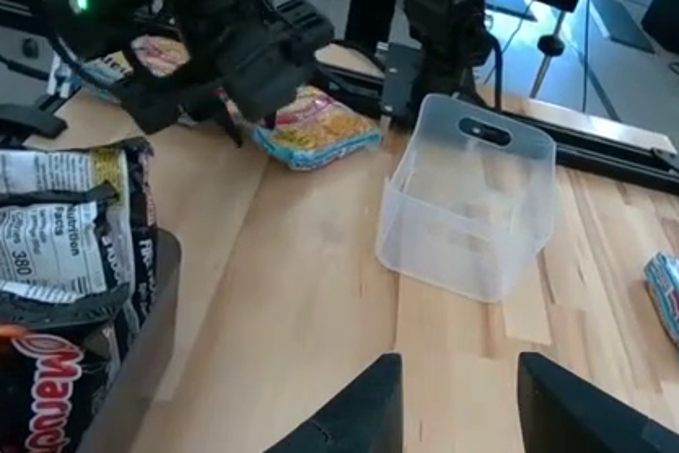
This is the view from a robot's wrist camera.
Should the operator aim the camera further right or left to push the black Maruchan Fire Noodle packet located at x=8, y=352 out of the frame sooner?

right

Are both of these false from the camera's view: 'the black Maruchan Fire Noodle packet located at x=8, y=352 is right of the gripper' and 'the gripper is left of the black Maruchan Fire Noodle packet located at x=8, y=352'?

yes

